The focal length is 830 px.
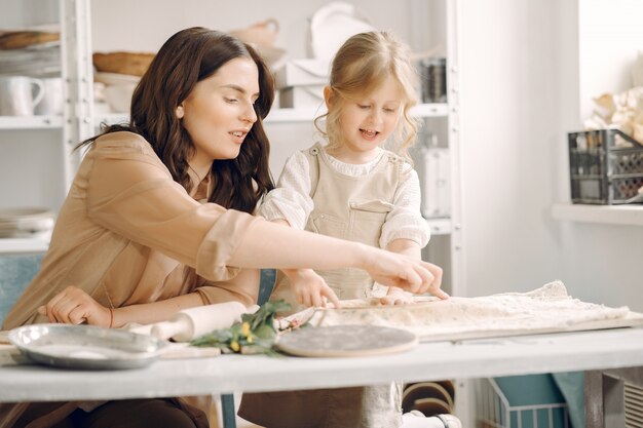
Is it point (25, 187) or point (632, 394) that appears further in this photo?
point (25, 187)

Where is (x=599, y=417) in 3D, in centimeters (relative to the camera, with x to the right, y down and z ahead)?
(50, 36, 148)

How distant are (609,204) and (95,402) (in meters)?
1.75

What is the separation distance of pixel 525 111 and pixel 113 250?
6.50 feet

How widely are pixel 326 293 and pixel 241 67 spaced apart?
579 mm

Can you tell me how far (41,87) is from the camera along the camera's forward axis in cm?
269

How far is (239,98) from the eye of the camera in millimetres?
1730

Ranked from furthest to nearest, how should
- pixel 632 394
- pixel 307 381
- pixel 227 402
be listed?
1. pixel 632 394
2. pixel 227 402
3. pixel 307 381

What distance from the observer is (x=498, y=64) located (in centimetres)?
312

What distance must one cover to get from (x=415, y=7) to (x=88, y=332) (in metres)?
2.42

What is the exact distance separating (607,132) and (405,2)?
3.51 ft

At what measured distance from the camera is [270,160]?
317cm

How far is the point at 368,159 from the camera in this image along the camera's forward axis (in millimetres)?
1968

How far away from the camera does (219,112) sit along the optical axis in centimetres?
171

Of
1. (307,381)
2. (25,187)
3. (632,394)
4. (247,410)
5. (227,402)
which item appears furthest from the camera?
(25,187)

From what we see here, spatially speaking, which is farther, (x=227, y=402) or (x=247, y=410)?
(x=247, y=410)

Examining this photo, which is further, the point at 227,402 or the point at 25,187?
the point at 25,187

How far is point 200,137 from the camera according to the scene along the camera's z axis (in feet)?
5.67

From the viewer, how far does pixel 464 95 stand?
3.10m

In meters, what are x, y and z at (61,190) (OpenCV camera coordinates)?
(-0.98, -0.09, 3.12)

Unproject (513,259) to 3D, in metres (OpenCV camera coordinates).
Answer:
(0.72, 0.17, 3.14)

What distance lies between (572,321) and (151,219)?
0.72 m

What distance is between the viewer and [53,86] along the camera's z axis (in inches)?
106
